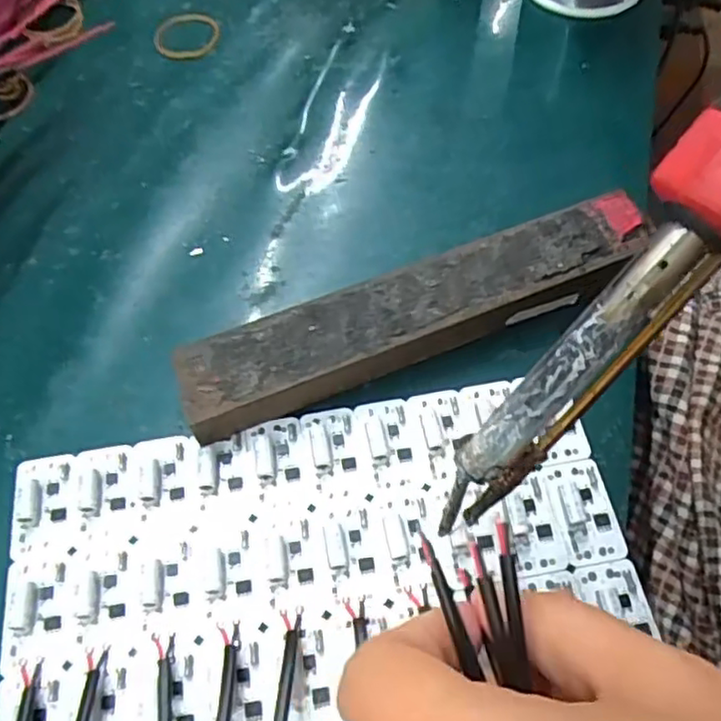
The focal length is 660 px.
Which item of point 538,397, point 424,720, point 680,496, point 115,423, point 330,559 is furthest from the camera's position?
point 680,496

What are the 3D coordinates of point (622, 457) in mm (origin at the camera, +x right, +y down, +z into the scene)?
(92, 34, 228)

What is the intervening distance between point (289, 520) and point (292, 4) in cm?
29.0

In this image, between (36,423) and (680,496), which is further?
(680,496)

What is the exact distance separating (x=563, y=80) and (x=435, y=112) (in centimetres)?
7.1

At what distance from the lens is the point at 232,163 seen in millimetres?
306

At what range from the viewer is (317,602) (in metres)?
0.205

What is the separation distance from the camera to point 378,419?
0.237m

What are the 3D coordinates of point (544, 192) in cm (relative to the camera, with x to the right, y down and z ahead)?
(8.2, -7.5, 29.3)

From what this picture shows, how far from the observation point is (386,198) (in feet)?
0.959

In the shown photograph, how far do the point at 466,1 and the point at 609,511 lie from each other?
28.7cm

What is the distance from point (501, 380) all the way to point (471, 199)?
0.306ft

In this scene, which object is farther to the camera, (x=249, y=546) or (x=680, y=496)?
(x=680, y=496)

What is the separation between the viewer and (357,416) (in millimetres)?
237

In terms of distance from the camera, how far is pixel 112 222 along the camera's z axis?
0.953 feet

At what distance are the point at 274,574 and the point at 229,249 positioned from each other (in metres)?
0.139

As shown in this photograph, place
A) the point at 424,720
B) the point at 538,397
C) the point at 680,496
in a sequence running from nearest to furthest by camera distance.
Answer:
the point at 424,720
the point at 538,397
the point at 680,496

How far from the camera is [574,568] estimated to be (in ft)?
0.684

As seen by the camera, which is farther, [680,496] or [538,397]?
[680,496]

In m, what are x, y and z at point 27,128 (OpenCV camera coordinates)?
(-0.162, -0.112, 0.324)

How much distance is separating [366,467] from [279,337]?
0.181 ft

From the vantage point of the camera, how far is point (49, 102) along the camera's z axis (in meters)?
0.331

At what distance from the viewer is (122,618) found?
0.673 feet
